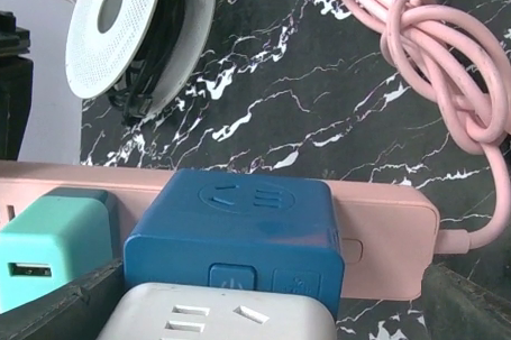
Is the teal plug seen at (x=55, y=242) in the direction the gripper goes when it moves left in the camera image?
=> Yes
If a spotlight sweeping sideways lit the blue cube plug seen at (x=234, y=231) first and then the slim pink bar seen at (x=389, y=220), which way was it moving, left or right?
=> Right
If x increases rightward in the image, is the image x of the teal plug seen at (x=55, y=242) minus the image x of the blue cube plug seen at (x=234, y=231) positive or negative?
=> Negative
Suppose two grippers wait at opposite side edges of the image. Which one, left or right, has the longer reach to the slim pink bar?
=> Left
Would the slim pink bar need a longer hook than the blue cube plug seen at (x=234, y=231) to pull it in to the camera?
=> Yes
